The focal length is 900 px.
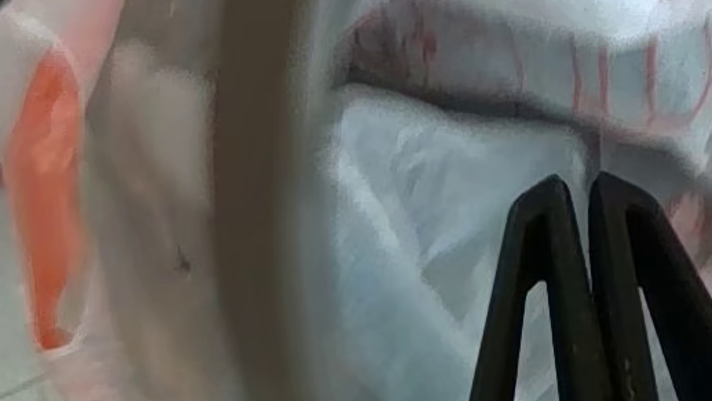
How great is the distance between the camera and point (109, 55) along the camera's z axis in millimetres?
153

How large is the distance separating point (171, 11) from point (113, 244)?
0.134 feet

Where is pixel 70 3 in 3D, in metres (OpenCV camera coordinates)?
(-0.044, -0.031, 0.152)

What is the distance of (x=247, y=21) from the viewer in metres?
0.131

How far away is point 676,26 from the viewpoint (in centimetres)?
24.1

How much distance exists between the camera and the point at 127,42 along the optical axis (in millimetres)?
151

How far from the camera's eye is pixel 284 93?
126mm

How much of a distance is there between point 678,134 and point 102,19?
0.179 m

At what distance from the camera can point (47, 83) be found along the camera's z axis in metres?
0.154

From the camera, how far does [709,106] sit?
0.267 m

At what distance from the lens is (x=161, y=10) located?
0.483 feet

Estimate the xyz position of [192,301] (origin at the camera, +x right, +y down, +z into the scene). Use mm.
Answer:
(-26, 17, 155)

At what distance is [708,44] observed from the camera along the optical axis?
10.04 inches

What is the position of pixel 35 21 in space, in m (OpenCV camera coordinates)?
(-0.050, -0.028, 0.153)
